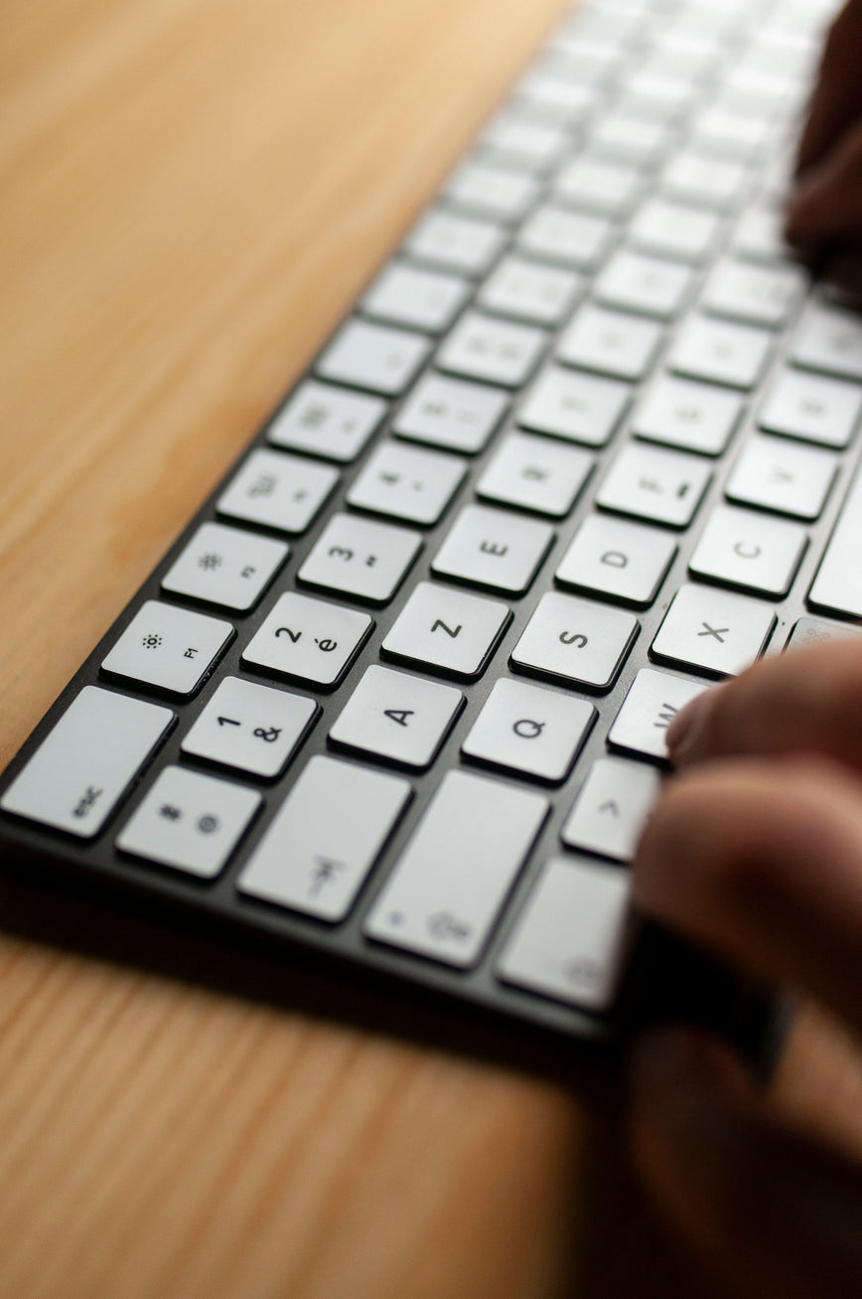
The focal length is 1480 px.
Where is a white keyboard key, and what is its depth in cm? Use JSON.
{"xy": [459, 868], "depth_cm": 17.7}
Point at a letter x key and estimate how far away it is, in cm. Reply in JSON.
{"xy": [713, 631], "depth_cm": 20.2}
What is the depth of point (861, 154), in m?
0.26
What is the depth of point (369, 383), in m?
0.24
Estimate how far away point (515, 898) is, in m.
0.18
